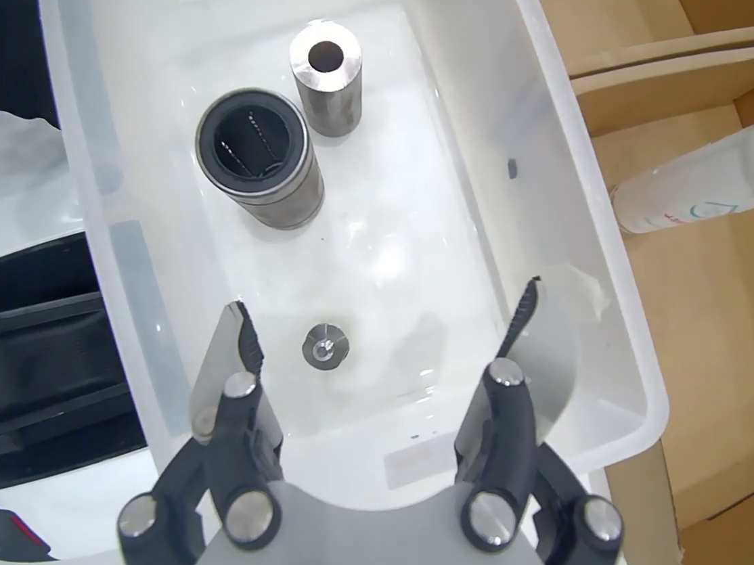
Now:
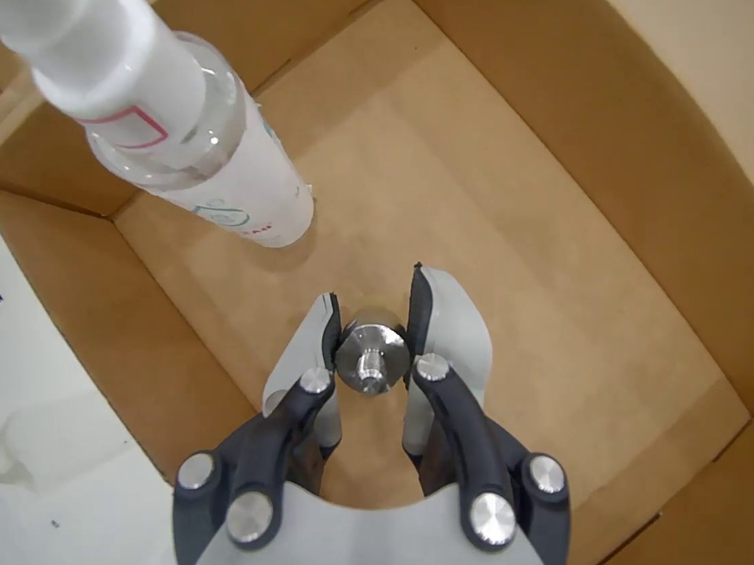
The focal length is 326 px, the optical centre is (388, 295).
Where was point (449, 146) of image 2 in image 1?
[736, 218]
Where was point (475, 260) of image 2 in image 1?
[727, 295]
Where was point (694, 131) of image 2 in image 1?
out of view
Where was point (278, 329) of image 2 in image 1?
hidden
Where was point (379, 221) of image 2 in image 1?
[687, 245]
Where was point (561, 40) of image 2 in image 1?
out of view
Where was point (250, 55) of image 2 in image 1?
[671, 105]
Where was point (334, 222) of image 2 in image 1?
[662, 233]
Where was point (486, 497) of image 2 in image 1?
on the gripper
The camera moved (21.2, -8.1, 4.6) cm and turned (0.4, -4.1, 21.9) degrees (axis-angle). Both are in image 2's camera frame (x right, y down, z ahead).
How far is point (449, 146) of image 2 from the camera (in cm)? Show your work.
Same point in image 1: (736, 218)
Lens distortion: too large to triangulate
Estimated depth ~ 16.6 cm
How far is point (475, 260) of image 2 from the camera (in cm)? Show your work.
Same point in image 1: (727, 295)
Lens distortion: too large to triangulate
Estimated depth ~ 16.5 cm
